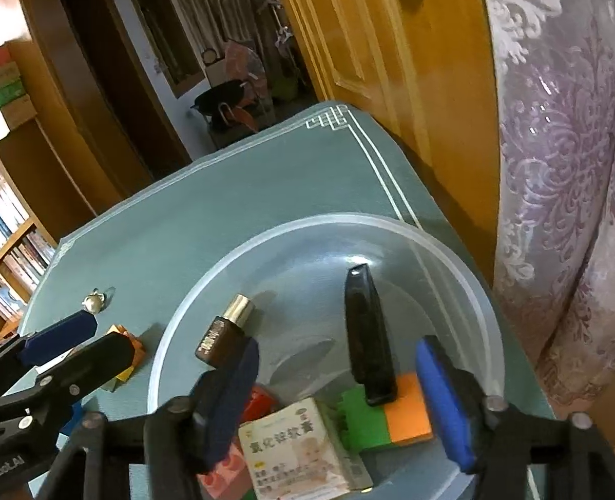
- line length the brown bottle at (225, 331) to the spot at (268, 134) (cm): 41.0
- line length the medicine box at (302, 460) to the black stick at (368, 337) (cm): 7.2
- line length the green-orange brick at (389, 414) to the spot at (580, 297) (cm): 20.4
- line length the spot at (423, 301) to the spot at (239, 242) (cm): 20.6
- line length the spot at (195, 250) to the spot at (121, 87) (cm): 203.4
